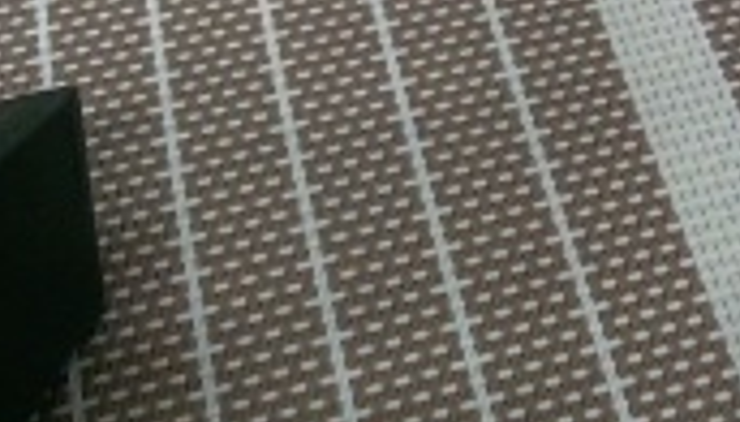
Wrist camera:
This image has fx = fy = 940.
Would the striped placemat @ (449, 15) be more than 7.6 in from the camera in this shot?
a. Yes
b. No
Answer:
b
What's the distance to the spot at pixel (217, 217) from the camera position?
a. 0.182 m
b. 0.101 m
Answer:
b
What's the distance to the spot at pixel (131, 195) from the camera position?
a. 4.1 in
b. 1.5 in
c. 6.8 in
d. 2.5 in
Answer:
a
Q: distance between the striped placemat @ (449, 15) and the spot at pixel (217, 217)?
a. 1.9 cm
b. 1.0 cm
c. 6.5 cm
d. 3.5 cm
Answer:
d
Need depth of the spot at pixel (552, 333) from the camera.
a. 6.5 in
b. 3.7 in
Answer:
b
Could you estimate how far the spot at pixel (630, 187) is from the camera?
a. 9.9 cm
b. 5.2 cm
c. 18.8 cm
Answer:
a
